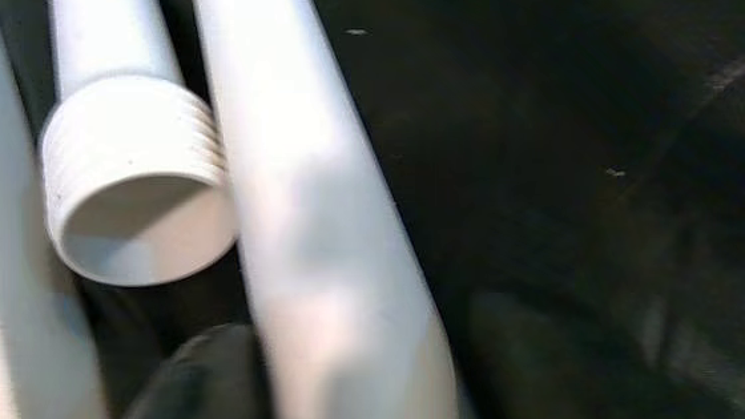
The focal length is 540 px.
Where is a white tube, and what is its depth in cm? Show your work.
Location: (123, 77)
Opposite edges: (48, 123), (207, 108)
Apparent size = sqrt((207 - 48)^2 + (123 - 108)^2) = 160 px
Actual size: about 3.5 cm
Depth = focal length * actual size / apparent size = 540 * 3.5 / 160 = 11.8 cm
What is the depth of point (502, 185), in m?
0.12
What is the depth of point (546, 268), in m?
0.10
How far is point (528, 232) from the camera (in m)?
0.11
